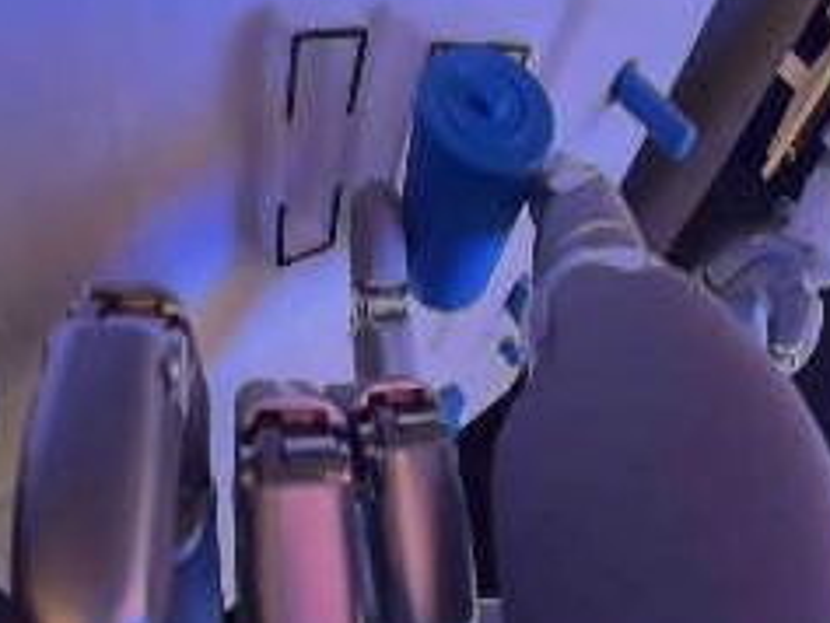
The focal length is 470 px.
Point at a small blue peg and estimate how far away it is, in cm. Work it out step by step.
Location: (656, 110)
Endpoints: (618, 75), (690, 152)
Apparent size = √((690 − 618)² + (152 − 75)²) = 105 px
Physical size ≈ 4.4 cm
Distance from the camera = focal length × physical size ÷ apparent size = 470 × 4.4 ÷ 105 = 19.7 cm
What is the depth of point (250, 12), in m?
0.085
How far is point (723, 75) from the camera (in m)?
0.365
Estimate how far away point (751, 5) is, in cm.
30.8
